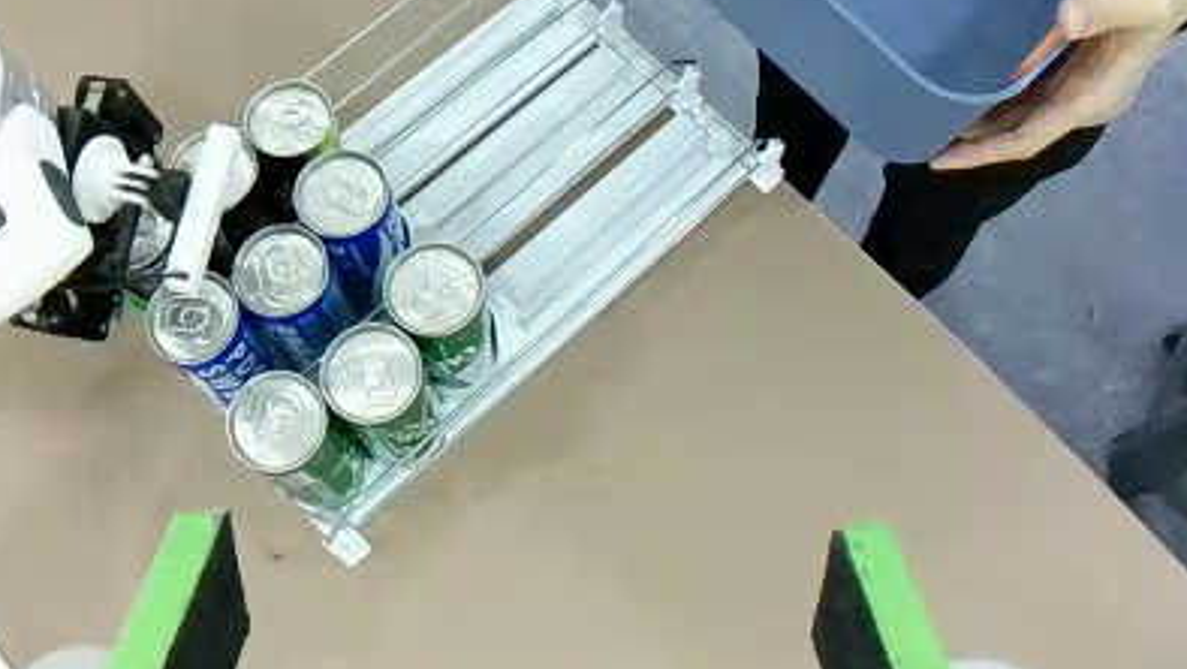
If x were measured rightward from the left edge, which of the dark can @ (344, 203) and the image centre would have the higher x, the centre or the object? the centre
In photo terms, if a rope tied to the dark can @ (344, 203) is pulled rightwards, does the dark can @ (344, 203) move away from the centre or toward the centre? toward the centre
